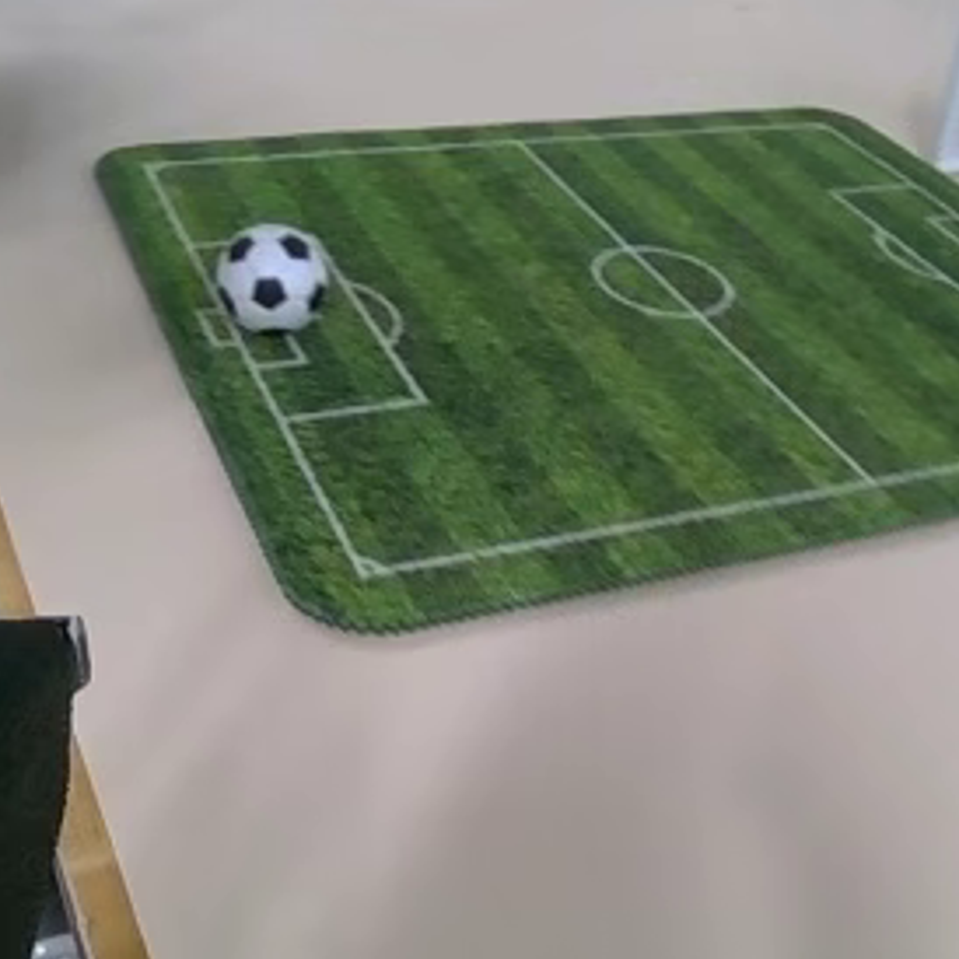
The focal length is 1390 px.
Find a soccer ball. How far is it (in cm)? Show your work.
Pixel: (271, 278)
Edges: (218, 278), (327, 278)
Apparent size = 327 − 218 = 109 px
Actual size ≈ 2.2 cm
Depth = focal length × actual size ÷ apparent size = 1390 × 2.2 ÷ 109 = 28.1 cm
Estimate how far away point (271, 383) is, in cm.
28.0
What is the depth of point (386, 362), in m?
0.291
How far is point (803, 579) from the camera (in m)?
0.246
